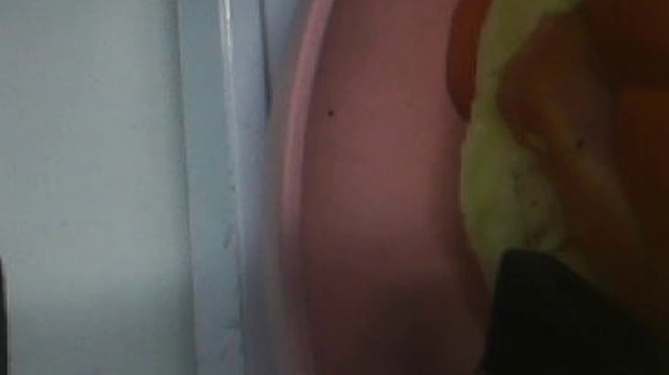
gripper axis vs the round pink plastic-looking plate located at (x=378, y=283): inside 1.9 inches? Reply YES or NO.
YES
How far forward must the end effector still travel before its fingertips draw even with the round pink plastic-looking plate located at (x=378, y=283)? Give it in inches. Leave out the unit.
1.7
